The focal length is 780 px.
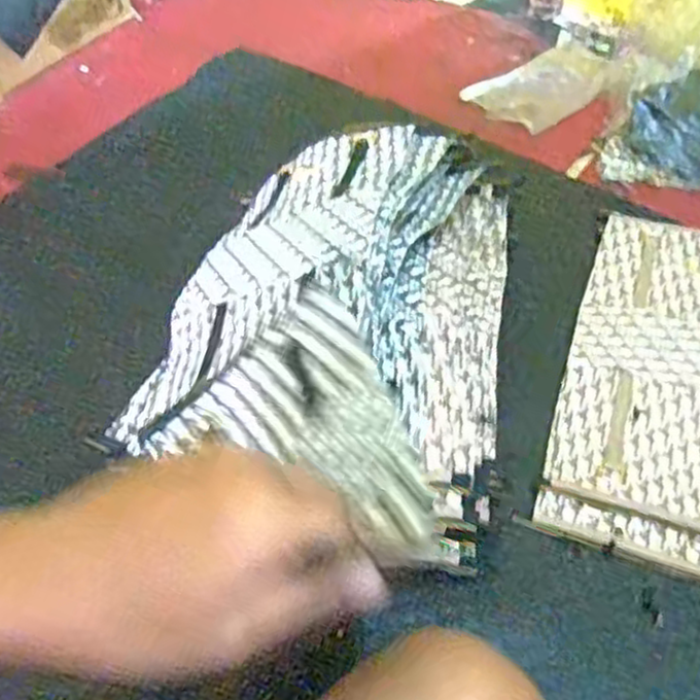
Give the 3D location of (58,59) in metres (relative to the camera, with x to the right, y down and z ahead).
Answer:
(-0.501, -0.499, 1.375)

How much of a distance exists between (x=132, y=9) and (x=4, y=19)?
241mm

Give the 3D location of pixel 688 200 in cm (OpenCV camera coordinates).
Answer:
(47.8, -21.1, 110.4)

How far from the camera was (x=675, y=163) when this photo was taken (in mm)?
1092

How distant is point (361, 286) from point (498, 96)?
703mm

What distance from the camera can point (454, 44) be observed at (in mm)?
1370

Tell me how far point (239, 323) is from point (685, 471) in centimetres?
47.0

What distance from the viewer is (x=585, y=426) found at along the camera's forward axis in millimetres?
818

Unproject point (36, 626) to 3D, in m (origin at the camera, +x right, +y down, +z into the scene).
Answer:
(-0.109, 0.096, 0.267)

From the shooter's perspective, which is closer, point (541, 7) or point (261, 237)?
point (261, 237)

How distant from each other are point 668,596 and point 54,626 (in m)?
0.598

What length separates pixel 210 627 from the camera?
0.863 ft

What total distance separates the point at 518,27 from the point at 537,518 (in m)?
0.926

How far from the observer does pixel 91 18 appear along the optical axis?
141.5 centimetres

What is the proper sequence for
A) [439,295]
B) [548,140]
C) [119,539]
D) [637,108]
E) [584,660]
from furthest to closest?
[548,140] > [637,108] > [439,295] > [584,660] > [119,539]

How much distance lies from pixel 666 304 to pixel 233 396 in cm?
56.1

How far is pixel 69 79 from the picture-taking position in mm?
1407

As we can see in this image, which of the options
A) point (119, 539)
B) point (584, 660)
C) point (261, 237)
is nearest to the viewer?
point (119, 539)

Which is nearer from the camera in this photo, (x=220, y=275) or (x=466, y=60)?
(x=220, y=275)

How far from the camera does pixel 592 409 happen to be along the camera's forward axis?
32.80 inches

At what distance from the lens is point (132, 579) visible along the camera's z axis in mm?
266

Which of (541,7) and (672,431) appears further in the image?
(541,7)

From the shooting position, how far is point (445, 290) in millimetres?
753
